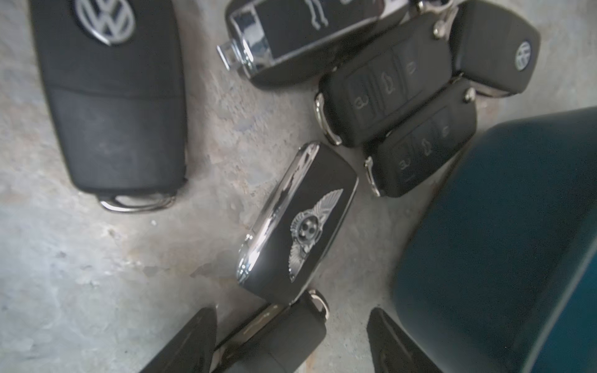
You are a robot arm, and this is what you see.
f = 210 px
**What is the direct line distance between the winged-badge key at (x=300, y=223) and point (x=331, y=250) (centimeters)? Answer in JSON.**
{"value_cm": 4.1}

**Tell me the distance from the viewpoint to the winged-badge key at (x=300, y=223). In centimeters, please. Answer in JSON.**
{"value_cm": 8.6}

**What's the distance from my viewpoint to point (x=472, y=201) (centimeters)? Answer in JSON.**
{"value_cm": 10.8}

**i need the depth for point (x=125, y=292)
In centimeters, please. Answer in JSON.**
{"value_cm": 8.5}

**If I'm looking through this camera, how far away is point (x=197, y=268) (centimeters)? Answer in JSON.**
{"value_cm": 9.3}

